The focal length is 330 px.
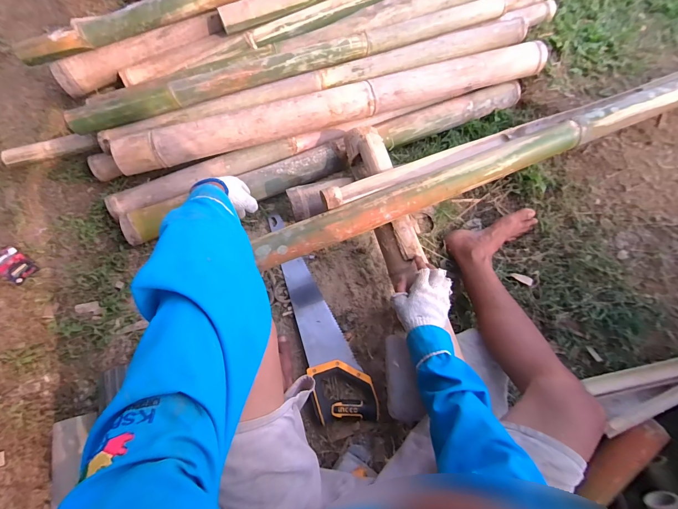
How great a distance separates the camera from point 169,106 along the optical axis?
0.851 meters

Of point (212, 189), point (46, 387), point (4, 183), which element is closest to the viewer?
point (212, 189)

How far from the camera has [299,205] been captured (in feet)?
2.688

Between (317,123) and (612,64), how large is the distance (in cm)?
98.5

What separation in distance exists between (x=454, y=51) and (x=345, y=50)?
304 millimetres

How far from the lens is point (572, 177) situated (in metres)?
0.939

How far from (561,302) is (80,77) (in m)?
1.459

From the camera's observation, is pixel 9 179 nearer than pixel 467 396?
No

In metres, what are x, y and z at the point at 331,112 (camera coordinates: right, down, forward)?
(-0.020, -0.376, 0.877)

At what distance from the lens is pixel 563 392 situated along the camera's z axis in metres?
0.559

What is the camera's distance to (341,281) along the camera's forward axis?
86.0 centimetres

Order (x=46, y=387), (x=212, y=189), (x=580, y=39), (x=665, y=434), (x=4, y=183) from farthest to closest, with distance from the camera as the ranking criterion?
(x=580, y=39) > (x=4, y=183) > (x=46, y=387) > (x=665, y=434) > (x=212, y=189)

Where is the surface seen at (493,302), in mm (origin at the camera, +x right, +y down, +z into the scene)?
(341, 106, 730)

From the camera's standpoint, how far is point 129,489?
186 mm

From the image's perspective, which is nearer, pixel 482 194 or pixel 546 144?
pixel 546 144

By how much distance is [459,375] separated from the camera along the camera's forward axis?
1.769ft

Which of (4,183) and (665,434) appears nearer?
(665,434)

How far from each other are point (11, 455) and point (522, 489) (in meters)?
0.959

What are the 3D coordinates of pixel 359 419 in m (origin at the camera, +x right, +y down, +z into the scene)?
(0.046, 0.368, 0.737)

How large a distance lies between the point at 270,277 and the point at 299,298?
96 mm

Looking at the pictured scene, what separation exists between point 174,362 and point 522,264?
0.868 meters

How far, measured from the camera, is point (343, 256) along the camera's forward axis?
2.851 feet

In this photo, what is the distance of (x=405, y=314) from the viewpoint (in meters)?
0.631
